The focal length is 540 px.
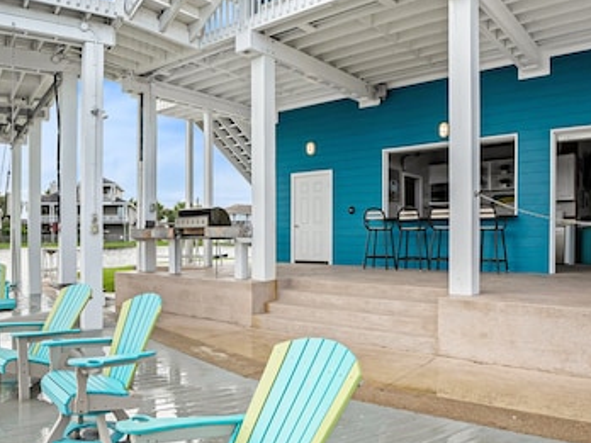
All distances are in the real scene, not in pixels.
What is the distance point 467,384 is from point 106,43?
6.01m

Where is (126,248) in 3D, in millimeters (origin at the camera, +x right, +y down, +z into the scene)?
(-10337, 1674, 32091)

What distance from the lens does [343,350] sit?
204cm

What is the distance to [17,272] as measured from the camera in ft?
36.4

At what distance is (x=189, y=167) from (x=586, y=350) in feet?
29.3

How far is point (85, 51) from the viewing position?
698 centimetres

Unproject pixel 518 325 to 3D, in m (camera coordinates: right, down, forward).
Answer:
(1.99, 0.94, 5.05)

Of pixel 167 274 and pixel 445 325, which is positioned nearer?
pixel 445 325

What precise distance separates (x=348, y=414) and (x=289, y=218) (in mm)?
7887

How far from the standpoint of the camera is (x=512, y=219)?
8.80 meters

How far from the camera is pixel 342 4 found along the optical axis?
6.61m

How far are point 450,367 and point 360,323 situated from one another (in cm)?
146

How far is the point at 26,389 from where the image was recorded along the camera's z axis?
383 cm

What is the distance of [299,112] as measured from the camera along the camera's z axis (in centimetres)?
1134

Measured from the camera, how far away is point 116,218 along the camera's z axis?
35.7 meters

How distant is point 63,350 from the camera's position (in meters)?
3.96

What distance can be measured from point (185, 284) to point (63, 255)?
1902 mm

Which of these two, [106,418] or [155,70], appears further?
[155,70]

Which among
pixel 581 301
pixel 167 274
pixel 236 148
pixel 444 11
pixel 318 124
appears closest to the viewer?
pixel 581 301

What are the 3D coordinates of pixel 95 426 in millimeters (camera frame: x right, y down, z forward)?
(-1202, 1238, 3088)

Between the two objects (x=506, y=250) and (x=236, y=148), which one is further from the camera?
(x=236, y=148)

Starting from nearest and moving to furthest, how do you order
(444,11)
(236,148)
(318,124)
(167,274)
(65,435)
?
(65,435) < (444,11) < (167,274) < (318,124) < (236,148)

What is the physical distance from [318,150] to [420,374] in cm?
683
